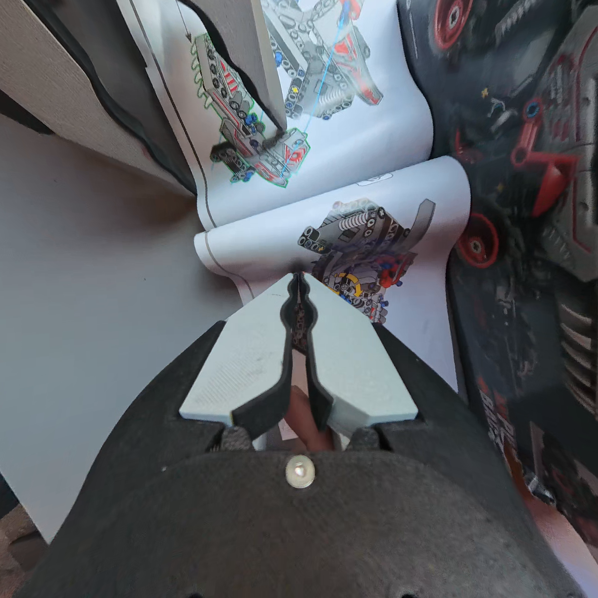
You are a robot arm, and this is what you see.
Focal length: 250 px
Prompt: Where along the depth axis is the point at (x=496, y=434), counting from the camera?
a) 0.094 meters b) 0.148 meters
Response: b)

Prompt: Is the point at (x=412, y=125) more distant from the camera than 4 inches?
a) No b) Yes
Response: b)

